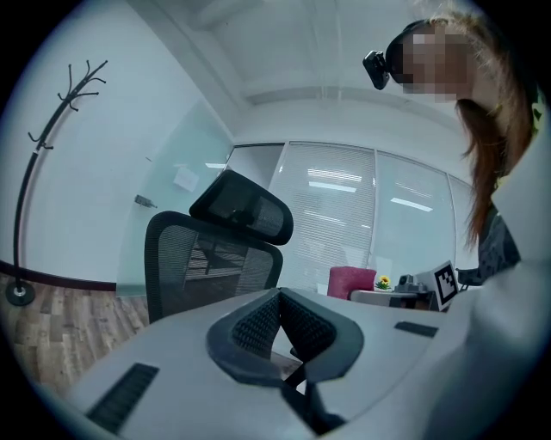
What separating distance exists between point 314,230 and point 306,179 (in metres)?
0.587

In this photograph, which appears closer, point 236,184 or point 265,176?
point 236,184

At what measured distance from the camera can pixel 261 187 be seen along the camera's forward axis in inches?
17.41

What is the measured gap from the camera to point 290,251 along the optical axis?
121.6 cm

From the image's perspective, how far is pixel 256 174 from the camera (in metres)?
1.694

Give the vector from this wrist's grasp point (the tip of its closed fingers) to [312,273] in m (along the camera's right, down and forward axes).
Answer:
(0.316, 0.416, 0.996)

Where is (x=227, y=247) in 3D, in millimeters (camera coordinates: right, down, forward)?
(-179, 95, 451)

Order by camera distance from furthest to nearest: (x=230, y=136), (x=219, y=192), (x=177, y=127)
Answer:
(x=230, y=136) > (x=177, y=127) > (x=219, y=192)

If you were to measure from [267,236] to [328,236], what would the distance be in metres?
0.845

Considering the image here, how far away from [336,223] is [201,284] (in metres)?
1.157

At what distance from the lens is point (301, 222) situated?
1.265 meters

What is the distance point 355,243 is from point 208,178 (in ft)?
6.251

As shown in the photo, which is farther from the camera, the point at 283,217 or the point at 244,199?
the point at 283,217

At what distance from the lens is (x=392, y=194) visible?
107.9 centimetres

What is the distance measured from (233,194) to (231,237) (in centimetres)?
17.4

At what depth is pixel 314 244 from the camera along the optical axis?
1174 mm

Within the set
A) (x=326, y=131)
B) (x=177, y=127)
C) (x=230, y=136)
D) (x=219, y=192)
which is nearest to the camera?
(x=219, y=192)

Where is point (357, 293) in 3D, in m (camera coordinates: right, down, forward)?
(0.118, 0.106, 0.159)

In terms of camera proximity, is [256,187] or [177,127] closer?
[256,187]

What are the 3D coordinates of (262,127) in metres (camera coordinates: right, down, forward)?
(-0.236, -1.503, 1.793)

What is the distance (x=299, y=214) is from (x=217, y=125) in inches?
66.85

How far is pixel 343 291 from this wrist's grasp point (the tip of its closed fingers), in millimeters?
126

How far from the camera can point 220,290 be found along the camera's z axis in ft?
1.321

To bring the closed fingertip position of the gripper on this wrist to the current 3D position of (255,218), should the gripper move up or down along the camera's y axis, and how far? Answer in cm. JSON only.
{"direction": "up", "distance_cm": 6.5}

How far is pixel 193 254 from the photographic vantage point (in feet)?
1.178

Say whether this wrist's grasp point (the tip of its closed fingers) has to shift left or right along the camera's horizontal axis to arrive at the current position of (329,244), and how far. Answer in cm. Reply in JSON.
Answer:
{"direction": "right", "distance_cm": 47.1}

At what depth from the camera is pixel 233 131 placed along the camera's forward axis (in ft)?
6.114
